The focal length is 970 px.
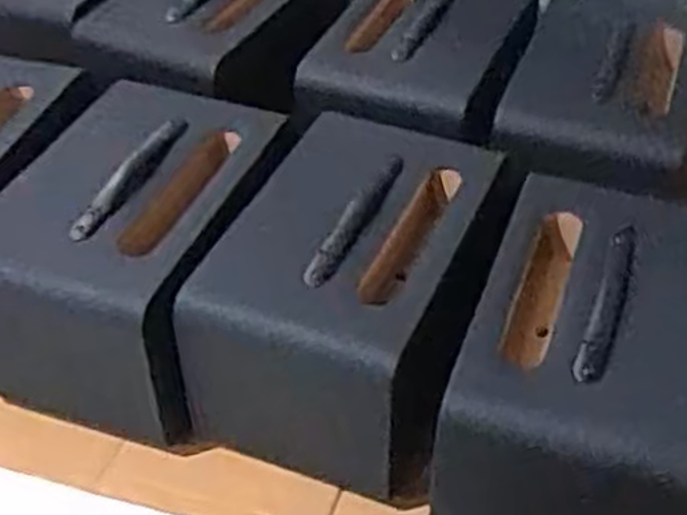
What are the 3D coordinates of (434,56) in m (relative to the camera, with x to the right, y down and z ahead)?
(0.143, -0.316, 1.523)

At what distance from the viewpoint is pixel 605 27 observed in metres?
1.55

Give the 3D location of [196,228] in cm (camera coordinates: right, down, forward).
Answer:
(-17.7, -3.5, 118.6)

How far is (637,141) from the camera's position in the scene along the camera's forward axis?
1.20m

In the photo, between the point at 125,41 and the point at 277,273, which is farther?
the point at 125,41

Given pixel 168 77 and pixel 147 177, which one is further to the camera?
pixel 168 77

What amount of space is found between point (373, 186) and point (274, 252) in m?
0.17

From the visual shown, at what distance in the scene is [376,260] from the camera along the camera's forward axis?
3.696ft

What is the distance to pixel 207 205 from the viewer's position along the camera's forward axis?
3.954ft

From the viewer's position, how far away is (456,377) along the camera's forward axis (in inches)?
40.32

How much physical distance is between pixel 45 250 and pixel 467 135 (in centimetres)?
57.9

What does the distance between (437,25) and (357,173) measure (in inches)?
17.55

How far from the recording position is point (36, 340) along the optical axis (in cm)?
130.0

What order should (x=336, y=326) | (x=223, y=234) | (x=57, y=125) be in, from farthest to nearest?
1. (x=57, y=125)
2. (x=223, y=234)
3. (x=336, y=326)

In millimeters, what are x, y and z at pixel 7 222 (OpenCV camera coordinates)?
(-401, -41, 1187)

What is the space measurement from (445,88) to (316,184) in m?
0.35

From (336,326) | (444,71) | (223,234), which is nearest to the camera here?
(336,326)

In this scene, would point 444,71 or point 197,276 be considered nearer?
point 197,276

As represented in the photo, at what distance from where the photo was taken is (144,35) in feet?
5.10

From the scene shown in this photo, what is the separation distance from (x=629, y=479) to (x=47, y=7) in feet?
3.89

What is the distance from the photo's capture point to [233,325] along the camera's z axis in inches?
42.46

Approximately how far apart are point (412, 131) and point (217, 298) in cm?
40.5

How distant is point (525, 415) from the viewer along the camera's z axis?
1003 millimetres
